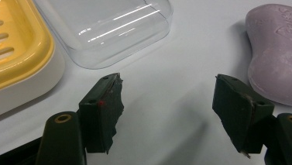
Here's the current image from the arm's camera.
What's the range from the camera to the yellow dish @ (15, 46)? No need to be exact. about 13cm
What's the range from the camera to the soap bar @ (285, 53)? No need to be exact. about 10cm
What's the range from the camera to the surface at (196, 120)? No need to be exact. about 11cm
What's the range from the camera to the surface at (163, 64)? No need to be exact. about 13cm
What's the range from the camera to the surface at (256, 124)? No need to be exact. about 7cm
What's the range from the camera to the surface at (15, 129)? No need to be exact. about 10cm
